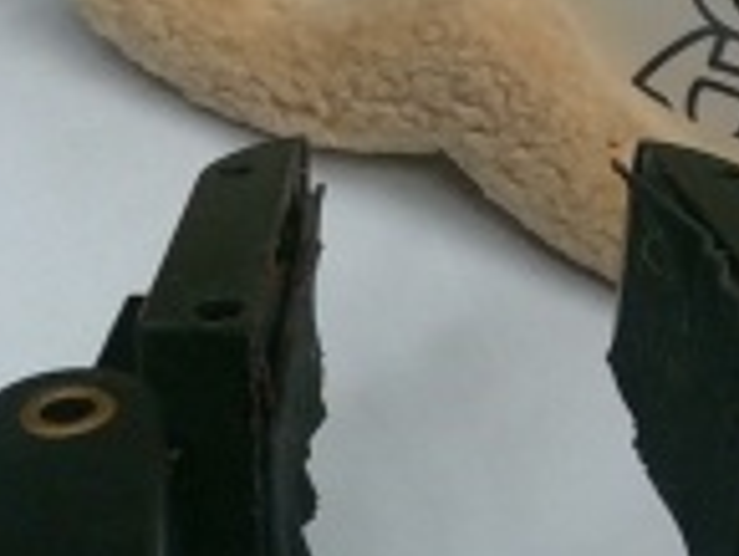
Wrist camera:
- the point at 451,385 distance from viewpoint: 191 millimetres.
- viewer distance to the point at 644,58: 191 millimetres.
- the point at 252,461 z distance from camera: 79 millimetres.
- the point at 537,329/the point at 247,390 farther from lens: The point at 537,329.
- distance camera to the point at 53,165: 212 millimetres.
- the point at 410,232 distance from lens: 209 millimetres.
